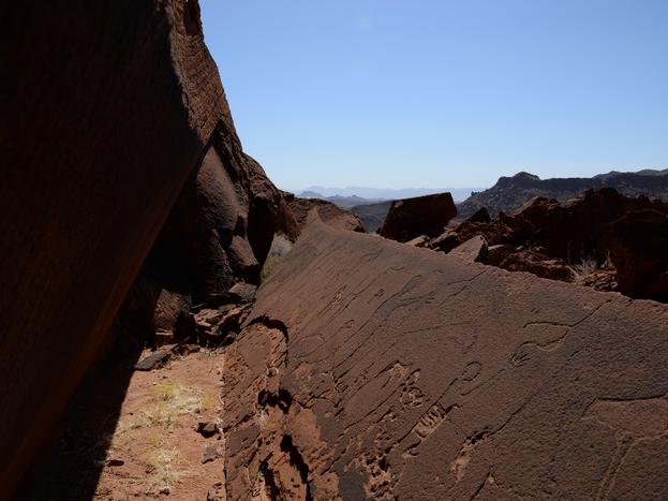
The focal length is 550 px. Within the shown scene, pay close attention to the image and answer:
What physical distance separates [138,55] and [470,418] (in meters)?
1.65

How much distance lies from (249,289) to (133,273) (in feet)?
9.95

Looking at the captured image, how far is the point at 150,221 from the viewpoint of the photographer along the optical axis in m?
3.20

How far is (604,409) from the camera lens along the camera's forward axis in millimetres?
1654

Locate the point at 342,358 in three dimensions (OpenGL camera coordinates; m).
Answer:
(0.05, -0.60, -3.08)

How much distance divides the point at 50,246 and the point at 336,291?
8.59 ft

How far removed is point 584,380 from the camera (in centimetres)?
177

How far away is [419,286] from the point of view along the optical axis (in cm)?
306

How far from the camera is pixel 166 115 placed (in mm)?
2126

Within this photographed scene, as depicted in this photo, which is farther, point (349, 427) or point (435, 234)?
point (435, 234)

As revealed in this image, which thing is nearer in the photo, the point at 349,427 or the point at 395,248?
the point at 349,427

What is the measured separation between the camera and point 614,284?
165 inches

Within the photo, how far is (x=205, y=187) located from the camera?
7.71m

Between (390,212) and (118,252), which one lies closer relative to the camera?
(118,252)

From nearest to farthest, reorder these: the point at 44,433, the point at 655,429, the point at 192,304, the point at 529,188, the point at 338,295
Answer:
1. the point at 655,429
2. the point at 44,433
3. the point at 338,295
4. the point at 192,304
5. the point at 529,188

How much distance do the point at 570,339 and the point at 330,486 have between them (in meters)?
1.11

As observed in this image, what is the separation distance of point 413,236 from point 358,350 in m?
6.03

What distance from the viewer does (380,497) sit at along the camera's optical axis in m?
2.01

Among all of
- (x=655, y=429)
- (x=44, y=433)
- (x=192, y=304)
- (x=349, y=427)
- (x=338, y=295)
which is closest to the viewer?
(x=655, y=429)

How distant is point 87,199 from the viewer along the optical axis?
173 cm

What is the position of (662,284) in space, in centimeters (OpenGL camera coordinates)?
(196, -20, -325)

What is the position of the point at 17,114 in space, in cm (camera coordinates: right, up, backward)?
(-68, 29, -122)

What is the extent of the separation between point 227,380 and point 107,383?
3.88 feet
